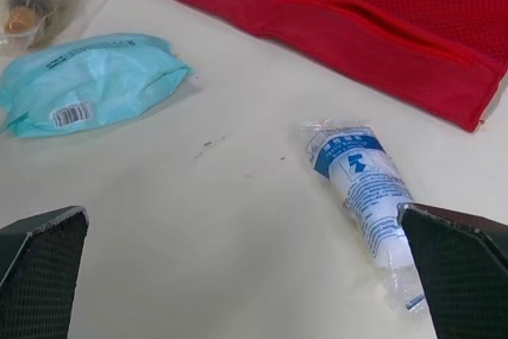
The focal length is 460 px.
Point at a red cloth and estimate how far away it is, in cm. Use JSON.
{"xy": [424, 18], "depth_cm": 29.0}
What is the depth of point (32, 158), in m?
0.246
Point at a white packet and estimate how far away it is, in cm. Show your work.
Pixel: (347, 154)
Edges: (356, 220), (407, 189)
Apparent size = √((407 - 356)² + (220 - 189)²) = 60 px
Physical size ≈ 2.6 cm
Distance from the camera = focal length × physical size / apparent size = 460 × 2.6 / 60 = 19.9 cm
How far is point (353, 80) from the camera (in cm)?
27.6
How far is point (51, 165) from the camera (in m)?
0.243
